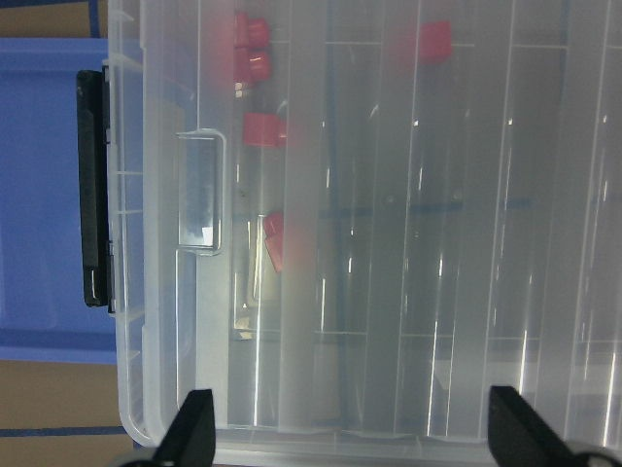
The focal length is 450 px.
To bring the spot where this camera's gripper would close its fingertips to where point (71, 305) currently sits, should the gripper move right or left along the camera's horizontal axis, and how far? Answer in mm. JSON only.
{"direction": "left", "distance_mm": 275}

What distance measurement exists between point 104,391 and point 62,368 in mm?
53

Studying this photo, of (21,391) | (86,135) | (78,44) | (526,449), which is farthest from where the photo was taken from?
(21,391)

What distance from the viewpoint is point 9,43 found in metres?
0.44

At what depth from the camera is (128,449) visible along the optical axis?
50.7cm

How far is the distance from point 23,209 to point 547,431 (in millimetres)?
524

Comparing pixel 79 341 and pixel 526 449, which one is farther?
pixel 79 341

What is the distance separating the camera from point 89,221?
1.072 feet

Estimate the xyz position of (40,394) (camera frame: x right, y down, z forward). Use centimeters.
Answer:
(-30.6, 17.8, 50.3)

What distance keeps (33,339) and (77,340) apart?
48mm

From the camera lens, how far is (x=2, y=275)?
19.19 inches

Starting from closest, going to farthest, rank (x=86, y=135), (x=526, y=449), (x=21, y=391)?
1. (x=526, y=449)
2. (x=86, y=135)
3. (x=21, y=391)

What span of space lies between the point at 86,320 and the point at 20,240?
11.0 cm

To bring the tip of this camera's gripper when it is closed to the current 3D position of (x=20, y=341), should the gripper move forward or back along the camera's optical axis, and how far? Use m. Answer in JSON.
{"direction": "forward", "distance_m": 0.319}

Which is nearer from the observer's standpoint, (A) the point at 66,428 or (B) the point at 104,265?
(B) the point at 104,265

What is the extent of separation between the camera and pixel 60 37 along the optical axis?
1.500ft

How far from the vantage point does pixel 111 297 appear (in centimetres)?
31.9

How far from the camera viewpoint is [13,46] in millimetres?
438

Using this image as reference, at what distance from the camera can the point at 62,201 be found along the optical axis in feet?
1.56

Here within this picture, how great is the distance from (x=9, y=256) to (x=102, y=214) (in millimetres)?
241

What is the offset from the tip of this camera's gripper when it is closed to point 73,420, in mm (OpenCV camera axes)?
(-282, 151, 345)

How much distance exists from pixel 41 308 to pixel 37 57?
0.26m

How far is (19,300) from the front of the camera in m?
0.49

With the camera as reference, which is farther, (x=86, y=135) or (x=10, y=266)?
(x=10, y=266)

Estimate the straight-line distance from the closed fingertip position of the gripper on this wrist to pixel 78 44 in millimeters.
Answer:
438

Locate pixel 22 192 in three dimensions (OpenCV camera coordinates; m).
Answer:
(-0.308, -0.046, 0.477)

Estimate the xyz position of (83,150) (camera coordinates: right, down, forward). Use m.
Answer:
(-0.165, -0.061, 0.322)
